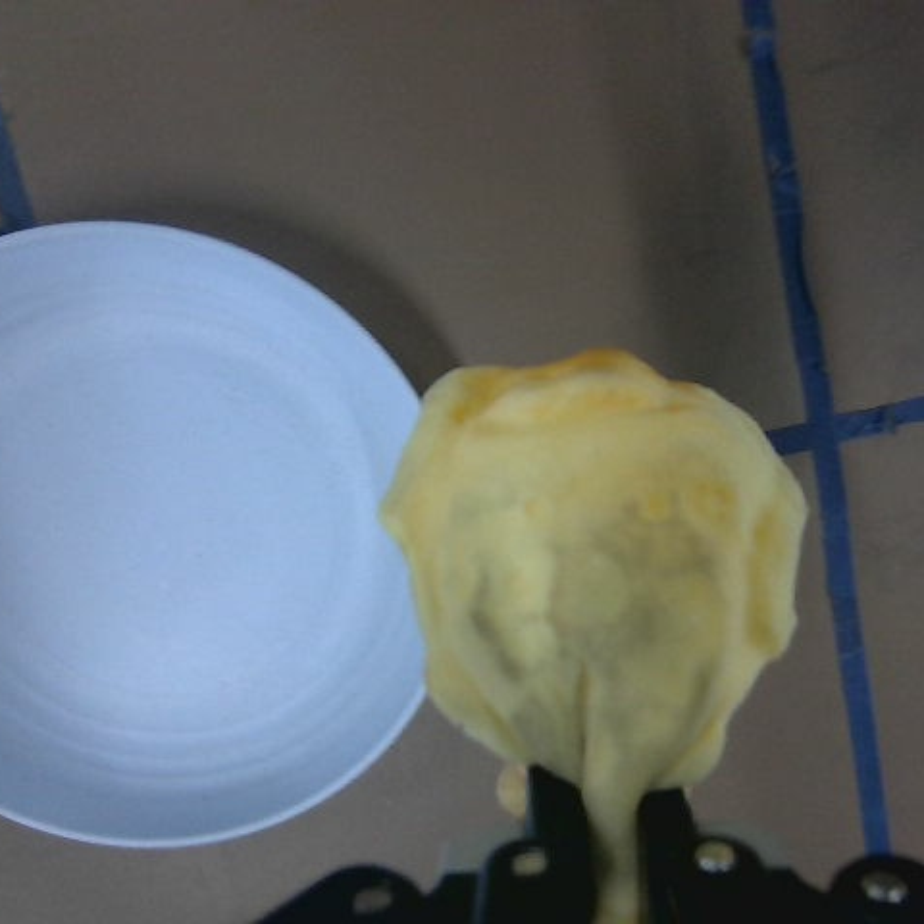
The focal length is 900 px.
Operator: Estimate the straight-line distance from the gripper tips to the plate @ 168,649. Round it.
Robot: 7 inches
